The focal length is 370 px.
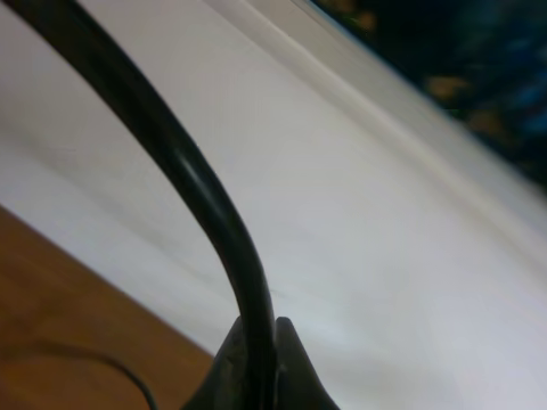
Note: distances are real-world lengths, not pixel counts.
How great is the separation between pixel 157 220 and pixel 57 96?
0.459ft

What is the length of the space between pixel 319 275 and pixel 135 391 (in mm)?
256

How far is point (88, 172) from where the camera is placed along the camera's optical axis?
0.35 metres

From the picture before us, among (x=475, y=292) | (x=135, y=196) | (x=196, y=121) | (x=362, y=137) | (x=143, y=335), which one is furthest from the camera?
(x=143, y=335)

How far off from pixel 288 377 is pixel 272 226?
27.2cm

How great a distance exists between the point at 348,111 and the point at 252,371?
23.0 cm

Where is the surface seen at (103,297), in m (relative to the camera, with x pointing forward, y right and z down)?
(0.456, -0.212, 0.115)

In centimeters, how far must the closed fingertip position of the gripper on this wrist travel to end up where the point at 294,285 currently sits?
27.9

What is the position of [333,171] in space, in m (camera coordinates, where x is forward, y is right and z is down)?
(0.291, 0.047, -0.026)

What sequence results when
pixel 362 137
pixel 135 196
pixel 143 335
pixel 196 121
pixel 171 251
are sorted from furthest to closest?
pixel 143 335
pixel 171 251
pixel 135 196
pixel 196 121
pixel 362 137

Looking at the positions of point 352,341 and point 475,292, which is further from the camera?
point 352,341

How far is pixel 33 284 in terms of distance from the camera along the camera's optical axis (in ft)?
1.37

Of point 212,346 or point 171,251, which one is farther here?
point 212,346

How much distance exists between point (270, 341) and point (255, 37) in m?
0.23

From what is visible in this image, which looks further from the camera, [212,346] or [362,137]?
[212,346]

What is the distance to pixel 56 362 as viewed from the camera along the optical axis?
0.39 metres

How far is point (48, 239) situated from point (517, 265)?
50.6cm

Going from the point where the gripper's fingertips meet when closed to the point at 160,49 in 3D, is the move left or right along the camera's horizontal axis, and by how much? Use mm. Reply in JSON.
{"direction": "left", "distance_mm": 82}

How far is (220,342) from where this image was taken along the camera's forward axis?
46.1 cm

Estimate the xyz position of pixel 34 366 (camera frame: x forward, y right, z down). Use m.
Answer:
(0.374, -0.245, 0.166)

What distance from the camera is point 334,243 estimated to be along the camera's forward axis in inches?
12.98

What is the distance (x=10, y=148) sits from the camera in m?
0.36

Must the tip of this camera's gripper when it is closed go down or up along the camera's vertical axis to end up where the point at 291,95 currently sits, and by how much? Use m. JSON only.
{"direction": "up", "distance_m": 0.113}

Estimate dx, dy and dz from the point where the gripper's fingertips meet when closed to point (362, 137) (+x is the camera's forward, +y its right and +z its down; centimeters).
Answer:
(17.5, 6.7, -8.3)

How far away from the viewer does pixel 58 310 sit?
41.7 centimetres

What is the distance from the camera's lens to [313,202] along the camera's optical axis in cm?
31.1

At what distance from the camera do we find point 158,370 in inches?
17.50
